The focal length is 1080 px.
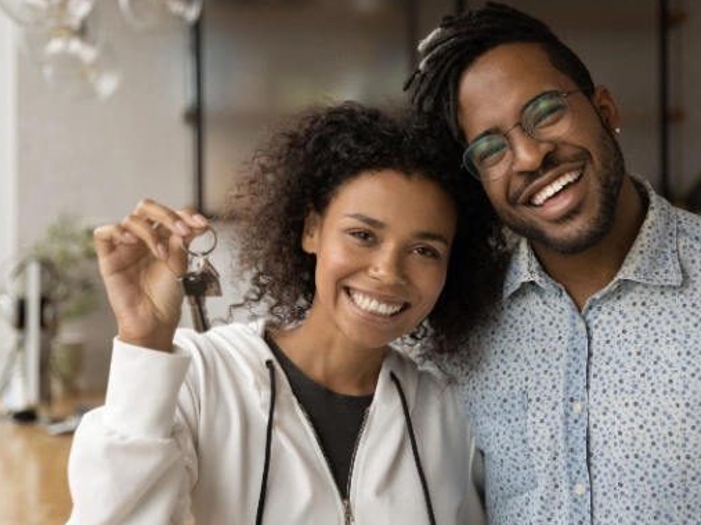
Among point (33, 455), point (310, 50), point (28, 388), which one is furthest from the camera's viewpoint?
point (310, 50)

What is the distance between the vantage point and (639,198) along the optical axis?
5.14 feet

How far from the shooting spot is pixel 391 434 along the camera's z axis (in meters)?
1.53

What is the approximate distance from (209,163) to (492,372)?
2979mm

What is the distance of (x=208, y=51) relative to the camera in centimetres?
442

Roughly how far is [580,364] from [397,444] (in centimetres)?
28

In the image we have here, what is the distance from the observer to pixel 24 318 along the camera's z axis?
390 cm

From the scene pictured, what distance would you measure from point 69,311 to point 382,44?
1635 mm

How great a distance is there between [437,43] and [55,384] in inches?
122

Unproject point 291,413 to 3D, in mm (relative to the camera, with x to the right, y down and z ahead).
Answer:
(-82, 209, 1505)

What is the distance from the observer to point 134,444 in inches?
51.8

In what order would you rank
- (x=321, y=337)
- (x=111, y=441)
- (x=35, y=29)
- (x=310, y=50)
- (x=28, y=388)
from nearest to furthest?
(x=111, y=441), (x=321, y=337), (x=35, y=29), (x=28, y=388), (x=310, y=50)

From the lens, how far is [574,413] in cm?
148

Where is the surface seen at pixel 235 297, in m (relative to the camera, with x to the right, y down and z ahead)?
(-0.30, 0.09, 2.87)

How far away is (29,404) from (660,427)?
9.04ft

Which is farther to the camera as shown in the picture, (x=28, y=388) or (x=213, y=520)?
(x=28, y=388)

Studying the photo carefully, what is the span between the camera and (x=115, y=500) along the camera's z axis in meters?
1.32

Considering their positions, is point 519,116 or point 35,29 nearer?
point 519,116

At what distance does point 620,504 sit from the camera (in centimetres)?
143

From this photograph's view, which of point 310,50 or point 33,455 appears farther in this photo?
point 310,50

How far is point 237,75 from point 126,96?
0.48m

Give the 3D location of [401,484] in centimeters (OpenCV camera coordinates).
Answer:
(7, 31, 151)

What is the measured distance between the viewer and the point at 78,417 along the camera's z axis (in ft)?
11.8
